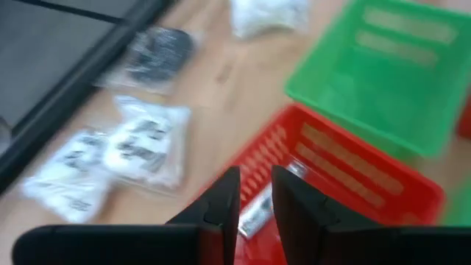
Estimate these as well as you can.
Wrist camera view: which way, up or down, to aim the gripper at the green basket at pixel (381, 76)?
Up, as the camera sees it.
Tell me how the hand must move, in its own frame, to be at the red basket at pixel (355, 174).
Shift 79 millimeters to the right, 33 millimeters down and 61 millimeters forward.
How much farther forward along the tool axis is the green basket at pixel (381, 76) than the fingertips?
Around 162 millimeters to go.
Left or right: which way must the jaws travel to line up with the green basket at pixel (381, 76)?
Right!
